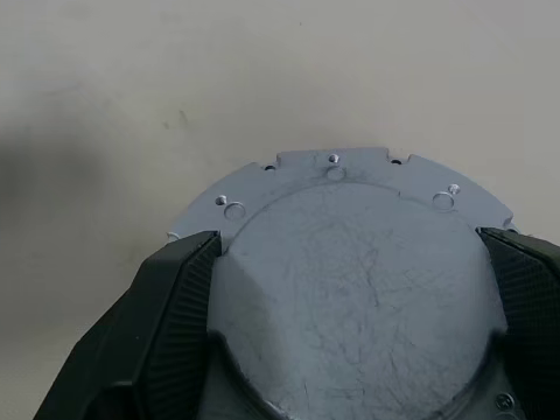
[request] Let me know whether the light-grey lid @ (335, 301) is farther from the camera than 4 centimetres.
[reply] yes
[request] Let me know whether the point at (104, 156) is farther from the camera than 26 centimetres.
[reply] no
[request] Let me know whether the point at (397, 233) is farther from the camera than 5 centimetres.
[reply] yes
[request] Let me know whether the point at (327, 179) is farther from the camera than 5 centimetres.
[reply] yes
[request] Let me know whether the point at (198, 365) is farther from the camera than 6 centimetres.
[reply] yes
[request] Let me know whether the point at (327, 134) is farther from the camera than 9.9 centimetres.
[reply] yes
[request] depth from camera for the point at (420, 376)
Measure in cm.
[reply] 7.7 centimetres
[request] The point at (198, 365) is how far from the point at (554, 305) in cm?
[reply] 5.8 centimetres
